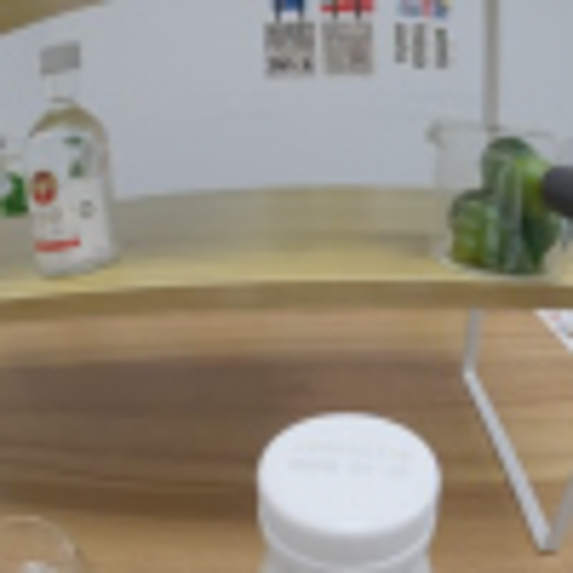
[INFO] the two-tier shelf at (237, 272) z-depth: 18.6 centimetres
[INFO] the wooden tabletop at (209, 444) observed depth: 33.9 centimetres
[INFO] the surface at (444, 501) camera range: 27.1 centimetres
